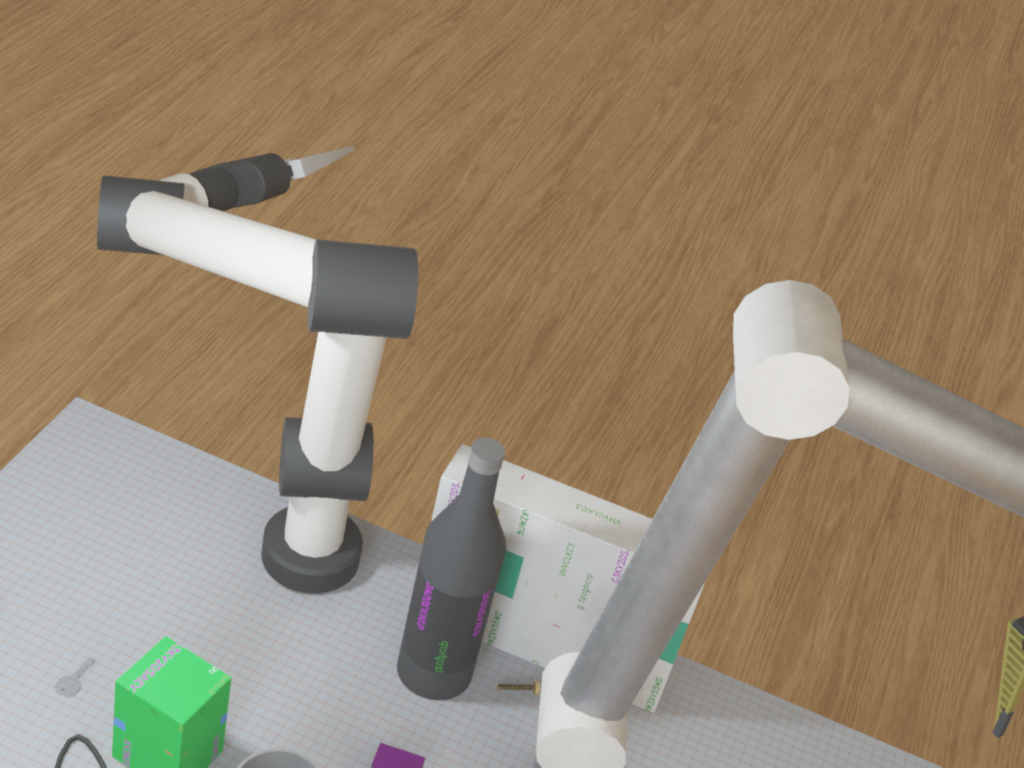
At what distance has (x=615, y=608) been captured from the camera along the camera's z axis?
4.150ft

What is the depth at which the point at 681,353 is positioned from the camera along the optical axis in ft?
10.45

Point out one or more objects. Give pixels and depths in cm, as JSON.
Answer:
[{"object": "key", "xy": [72, 681], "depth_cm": 150.0}, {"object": "box", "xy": [170, 710], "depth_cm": 136.8}]

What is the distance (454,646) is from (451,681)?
0.05 meters

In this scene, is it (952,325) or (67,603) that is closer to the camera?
(67,603)

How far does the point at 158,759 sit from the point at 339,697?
0.662ft

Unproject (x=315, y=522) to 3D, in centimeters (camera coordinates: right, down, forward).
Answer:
(-19.6, 13.8, 160.1)

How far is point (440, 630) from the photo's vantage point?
1.50m

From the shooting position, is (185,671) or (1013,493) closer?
(1013,493)

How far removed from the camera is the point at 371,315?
1342 millimetres

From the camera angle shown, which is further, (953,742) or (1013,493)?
(953,742)

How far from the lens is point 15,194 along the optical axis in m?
3.17

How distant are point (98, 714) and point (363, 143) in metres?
2.23

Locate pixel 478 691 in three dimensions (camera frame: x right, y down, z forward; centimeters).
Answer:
(-3.3, 30.3, 158.5)

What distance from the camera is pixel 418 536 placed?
8.746 feet

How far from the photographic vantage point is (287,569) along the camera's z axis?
1620 mm

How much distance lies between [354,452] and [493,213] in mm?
1944

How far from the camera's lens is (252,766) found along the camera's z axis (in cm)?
138.6
